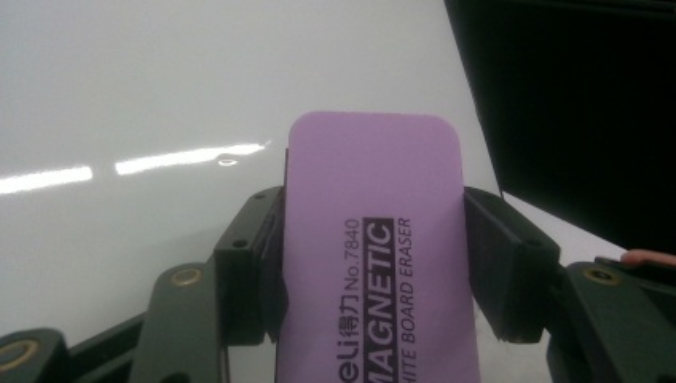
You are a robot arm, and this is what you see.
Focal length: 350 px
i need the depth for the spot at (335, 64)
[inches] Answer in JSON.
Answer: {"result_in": 9.2}
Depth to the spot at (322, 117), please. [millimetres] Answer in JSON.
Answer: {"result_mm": 93}
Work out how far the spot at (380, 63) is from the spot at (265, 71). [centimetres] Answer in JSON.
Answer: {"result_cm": 10.1}
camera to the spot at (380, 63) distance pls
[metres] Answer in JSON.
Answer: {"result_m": 0.262}
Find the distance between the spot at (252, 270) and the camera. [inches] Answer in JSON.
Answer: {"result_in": 2.7}
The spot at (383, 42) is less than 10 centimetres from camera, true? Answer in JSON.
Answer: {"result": false}
